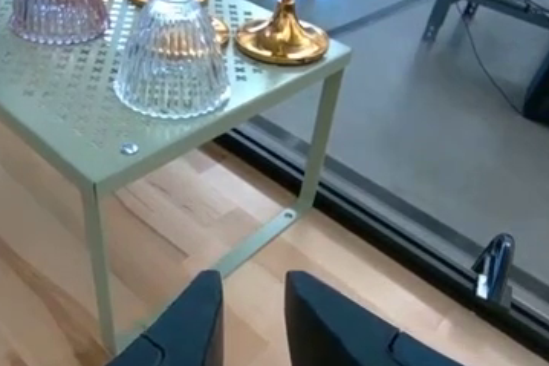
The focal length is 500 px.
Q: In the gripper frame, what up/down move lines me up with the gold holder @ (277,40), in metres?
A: Shift 0.047 m up.
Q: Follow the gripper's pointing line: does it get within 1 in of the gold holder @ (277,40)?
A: no
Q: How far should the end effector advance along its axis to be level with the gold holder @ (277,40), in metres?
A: 0.256 m from the fingertips.
